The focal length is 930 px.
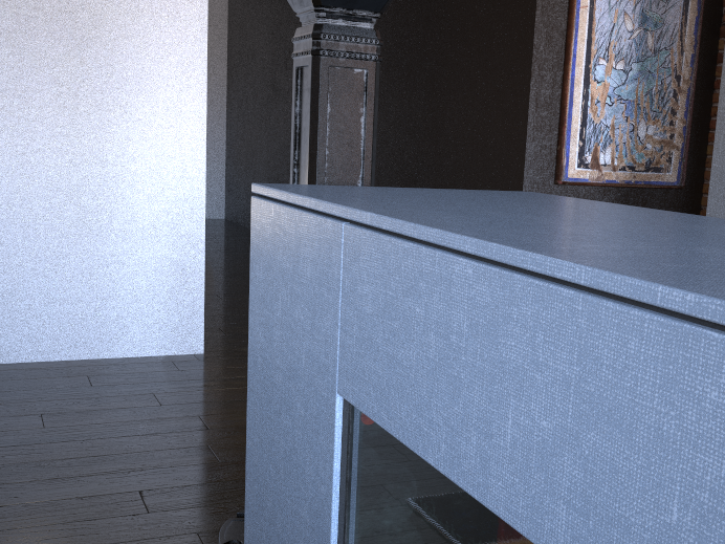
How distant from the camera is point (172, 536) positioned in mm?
2175

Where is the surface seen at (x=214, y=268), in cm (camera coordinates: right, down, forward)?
(-99, -2, 636)

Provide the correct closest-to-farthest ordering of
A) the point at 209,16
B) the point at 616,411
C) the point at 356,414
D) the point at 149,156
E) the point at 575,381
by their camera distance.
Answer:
the point at 616,411
the point at 575,381
the point at 356,414
the point at 149,156
the point at 209,16

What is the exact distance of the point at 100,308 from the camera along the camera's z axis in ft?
12.4

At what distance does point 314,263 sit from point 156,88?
99.3 inches

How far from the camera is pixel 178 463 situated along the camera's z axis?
2.64 metres

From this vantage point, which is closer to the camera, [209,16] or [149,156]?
[149,156]

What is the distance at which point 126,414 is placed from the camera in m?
3.08

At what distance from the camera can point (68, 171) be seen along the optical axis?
3.66 metres

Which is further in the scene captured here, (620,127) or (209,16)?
(209,16)

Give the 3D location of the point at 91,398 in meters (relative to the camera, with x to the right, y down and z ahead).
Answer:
(-0.93, 0.44, 3.24)

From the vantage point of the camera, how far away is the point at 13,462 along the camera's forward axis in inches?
103

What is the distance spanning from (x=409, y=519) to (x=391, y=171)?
480 centimetres

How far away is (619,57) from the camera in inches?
175

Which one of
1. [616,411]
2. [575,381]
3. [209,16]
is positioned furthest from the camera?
[209,16]

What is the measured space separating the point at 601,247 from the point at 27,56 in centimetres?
310

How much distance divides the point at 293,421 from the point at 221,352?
2.50m

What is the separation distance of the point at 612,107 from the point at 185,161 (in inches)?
81.0

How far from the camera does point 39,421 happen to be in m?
2.98

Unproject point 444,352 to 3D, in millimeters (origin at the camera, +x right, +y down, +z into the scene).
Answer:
(91, 89, 1017)

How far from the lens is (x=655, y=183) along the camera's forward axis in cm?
464

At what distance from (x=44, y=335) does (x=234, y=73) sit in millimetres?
6120

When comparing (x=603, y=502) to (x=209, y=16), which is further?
(x=209, y=16)
